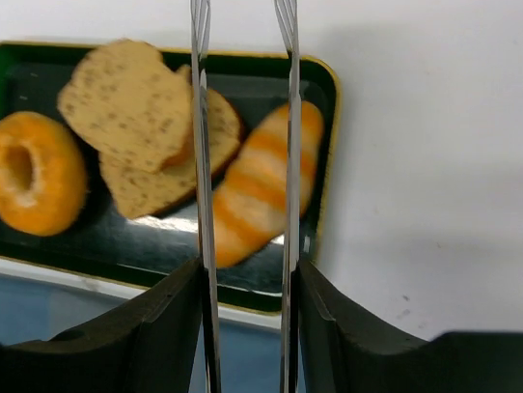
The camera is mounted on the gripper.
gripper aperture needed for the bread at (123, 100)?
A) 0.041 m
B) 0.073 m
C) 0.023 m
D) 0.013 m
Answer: B
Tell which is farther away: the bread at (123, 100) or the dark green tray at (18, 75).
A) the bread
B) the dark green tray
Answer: B
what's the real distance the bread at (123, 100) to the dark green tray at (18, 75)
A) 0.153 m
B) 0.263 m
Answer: A
